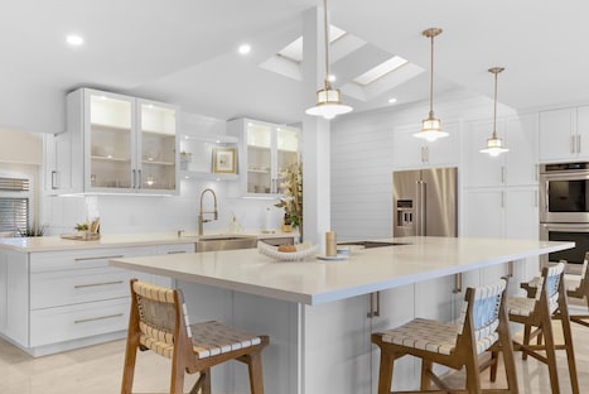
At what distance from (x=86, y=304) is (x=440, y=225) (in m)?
4.05

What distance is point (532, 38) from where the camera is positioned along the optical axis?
3378 millimetres

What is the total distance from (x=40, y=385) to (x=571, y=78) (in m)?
4.87

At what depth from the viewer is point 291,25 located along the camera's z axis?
3.23 m

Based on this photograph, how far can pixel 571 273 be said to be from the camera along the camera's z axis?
16.5 feet

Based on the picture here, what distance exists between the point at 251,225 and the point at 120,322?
9.52 ft

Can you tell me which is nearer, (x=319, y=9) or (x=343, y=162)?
(x=319, y=9)

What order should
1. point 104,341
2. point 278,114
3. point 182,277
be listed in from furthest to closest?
point 278,114
point 104,341
point 182,277

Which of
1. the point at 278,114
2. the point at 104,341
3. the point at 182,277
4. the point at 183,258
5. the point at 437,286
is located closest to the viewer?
the point at 182,277

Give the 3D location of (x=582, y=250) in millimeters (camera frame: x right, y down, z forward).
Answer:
(3050, 578, 5011)

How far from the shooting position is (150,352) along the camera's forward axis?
11.4ft

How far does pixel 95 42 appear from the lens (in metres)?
3.44

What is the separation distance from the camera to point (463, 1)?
2.81m

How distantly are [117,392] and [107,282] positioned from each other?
1265mm

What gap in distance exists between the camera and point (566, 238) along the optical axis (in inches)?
199

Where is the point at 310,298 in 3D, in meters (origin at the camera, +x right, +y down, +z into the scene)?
(0.05, 0.32, 1.43)

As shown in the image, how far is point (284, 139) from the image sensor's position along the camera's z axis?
6577 mm

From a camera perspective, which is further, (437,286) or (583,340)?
(583,340)

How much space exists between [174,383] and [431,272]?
112cm

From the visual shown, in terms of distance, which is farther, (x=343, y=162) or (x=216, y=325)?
(x=343, y=162)

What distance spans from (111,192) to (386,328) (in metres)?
3.36

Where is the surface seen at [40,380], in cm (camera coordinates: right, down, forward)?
(-166, 120, 290)

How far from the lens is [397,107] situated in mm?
6406
